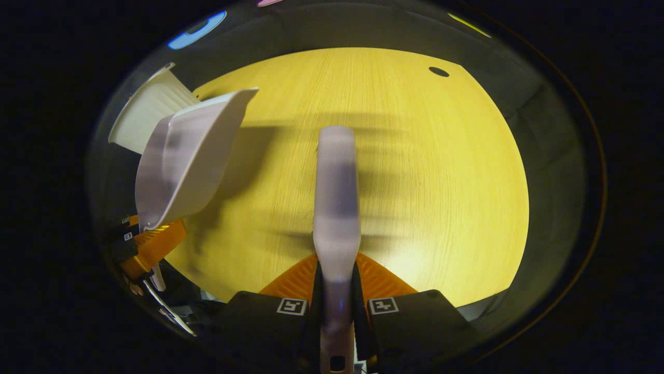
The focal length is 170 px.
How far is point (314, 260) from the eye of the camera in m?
0.120

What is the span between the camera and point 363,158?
17.8 cm

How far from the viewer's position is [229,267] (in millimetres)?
172

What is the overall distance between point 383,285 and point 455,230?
12.0cm

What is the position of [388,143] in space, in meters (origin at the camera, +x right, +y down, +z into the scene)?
(0.065, -0.063, 0.178)

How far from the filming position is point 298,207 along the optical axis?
0.178 meters

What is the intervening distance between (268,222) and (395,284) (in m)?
0.151

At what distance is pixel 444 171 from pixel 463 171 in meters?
0.030

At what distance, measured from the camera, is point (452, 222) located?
0.145 metres

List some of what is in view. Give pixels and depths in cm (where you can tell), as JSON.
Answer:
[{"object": "lilac broom", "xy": [337, 198]}, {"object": "yellow desktop", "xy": [415, 171], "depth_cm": 16.5}]

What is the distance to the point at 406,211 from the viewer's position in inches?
6.23

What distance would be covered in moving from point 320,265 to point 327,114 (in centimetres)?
19.8

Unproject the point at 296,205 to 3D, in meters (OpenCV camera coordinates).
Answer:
(-0.040, 0.018, 0.179)

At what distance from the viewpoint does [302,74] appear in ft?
0.771

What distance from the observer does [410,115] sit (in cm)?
18.3
